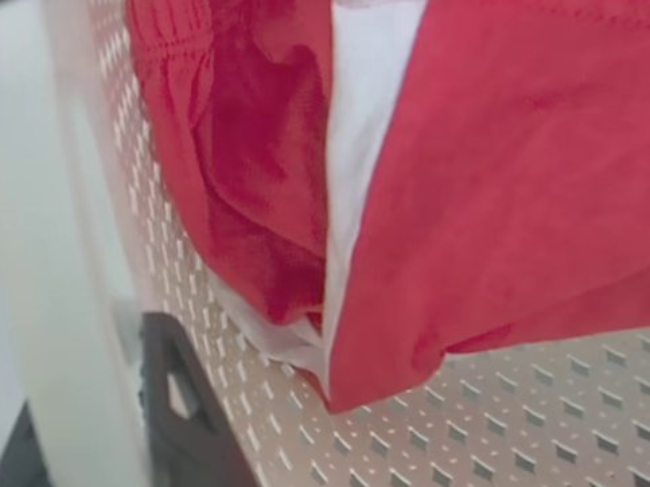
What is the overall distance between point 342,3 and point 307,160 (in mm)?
36

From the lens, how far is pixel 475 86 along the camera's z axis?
0.133 m

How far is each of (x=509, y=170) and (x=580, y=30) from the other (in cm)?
2.7

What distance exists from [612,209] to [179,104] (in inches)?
3.55

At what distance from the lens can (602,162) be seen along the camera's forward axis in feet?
0.477

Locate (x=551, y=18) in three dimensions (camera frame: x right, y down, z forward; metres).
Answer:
(0.038, -0.039, 0.130)

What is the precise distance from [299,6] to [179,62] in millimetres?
28

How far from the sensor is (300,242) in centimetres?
15.8

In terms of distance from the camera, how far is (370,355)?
0.530ft

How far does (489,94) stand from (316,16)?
0.036 metres

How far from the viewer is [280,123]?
0.495 ft

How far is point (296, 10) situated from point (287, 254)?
58 mm

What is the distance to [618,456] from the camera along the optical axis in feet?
0.622

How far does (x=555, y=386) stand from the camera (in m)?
0.203

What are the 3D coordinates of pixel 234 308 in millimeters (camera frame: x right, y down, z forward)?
(-23, 17, 174)

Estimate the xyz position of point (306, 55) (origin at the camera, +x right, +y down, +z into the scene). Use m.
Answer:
(-0.004, -0.040, 0.145)

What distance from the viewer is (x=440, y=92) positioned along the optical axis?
132 mm

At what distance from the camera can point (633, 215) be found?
15.4 centimetres
